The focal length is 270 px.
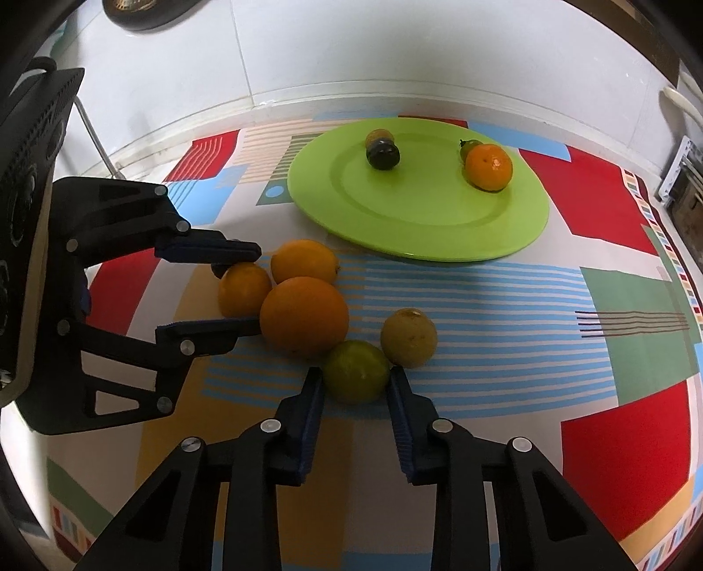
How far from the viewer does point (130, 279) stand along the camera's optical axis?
0.178 meters

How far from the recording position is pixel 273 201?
210mm

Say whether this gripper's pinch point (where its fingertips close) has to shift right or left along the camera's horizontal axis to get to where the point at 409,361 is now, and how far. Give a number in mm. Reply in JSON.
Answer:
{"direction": "right", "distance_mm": 24}

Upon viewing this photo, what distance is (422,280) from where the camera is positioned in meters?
0.157

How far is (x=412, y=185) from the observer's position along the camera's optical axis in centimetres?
20.3

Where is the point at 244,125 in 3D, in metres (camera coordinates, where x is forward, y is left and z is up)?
(0.285, 0.149, 0.238)

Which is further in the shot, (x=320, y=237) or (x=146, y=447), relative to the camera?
(x=320, y=237)

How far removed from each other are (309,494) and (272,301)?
9.0 centimetres

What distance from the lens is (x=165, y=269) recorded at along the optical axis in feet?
0.594

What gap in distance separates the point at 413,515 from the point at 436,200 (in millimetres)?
204

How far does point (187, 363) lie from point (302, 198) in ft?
0.437

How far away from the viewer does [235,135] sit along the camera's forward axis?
0.285 metres

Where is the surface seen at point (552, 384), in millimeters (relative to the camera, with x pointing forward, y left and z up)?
(116, -109, -46)

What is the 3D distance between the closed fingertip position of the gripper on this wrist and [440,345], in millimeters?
46

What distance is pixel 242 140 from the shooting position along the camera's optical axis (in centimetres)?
28.0

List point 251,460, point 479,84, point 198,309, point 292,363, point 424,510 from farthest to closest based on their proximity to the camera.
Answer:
point 479,84 → point 198,309 → point 292,363 → point 424,510 → point 251,460

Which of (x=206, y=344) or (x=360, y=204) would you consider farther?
(x=360, y=204)

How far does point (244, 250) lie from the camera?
0.136 metres

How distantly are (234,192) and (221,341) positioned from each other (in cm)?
17.5

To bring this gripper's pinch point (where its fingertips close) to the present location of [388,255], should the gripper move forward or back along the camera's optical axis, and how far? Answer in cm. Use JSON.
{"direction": "forward", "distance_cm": 3.9}

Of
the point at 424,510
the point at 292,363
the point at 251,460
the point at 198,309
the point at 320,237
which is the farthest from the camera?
the point at 320,237

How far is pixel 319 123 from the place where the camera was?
27.2cm

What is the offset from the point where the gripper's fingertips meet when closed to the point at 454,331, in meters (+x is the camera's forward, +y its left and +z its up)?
(0.009, -0.052, 0.021)

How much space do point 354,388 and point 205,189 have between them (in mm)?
259

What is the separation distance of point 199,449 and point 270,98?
0.378 m

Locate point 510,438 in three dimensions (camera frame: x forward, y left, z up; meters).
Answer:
(0.105, -0.076, -0.067)

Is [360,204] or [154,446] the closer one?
[154,446]
